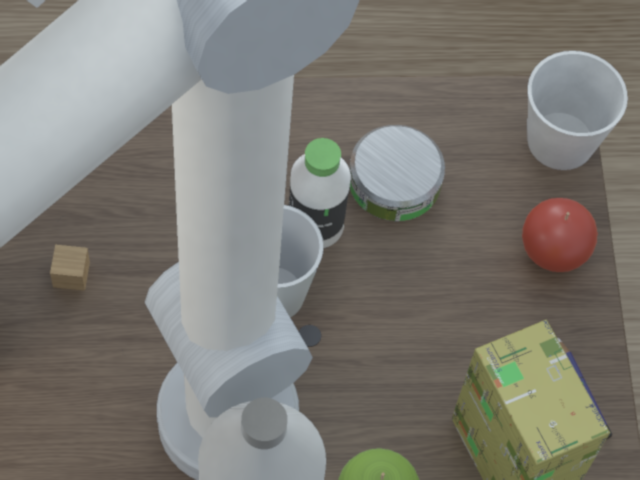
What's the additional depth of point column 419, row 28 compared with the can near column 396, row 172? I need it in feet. approximately 3.8 ft
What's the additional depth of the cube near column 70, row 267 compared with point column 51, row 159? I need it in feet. approximately 2.0 ft
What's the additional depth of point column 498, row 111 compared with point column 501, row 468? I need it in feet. approximately 0.7 ft
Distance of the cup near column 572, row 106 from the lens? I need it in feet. approximately 5.0 ft
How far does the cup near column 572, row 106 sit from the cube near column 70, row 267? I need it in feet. approximately 1.6 ft
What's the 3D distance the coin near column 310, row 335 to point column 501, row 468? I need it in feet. approximately 0.7 ft
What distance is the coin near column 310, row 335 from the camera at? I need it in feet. approximately 4.7 ft
